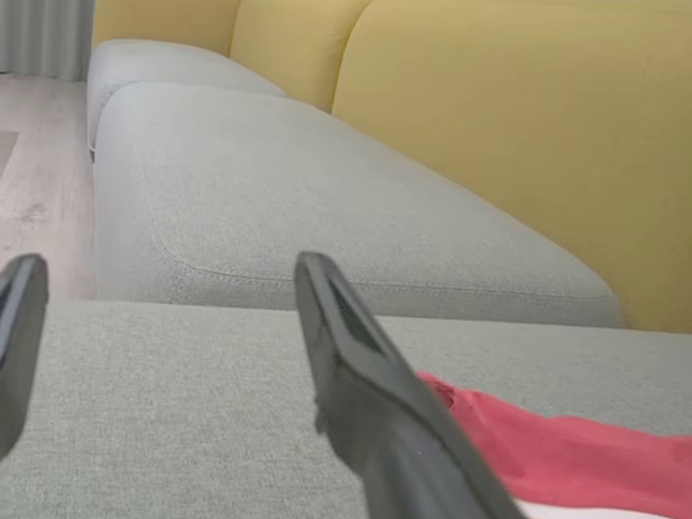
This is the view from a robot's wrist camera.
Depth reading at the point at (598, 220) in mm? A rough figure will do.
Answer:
912
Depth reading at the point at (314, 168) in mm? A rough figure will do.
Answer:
898
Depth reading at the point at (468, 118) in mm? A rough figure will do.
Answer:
1180
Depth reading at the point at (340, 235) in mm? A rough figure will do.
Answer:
700
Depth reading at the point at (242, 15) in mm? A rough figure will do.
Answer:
2588
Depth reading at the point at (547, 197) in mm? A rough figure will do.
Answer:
993
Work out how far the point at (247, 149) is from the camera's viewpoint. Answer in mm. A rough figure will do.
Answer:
925
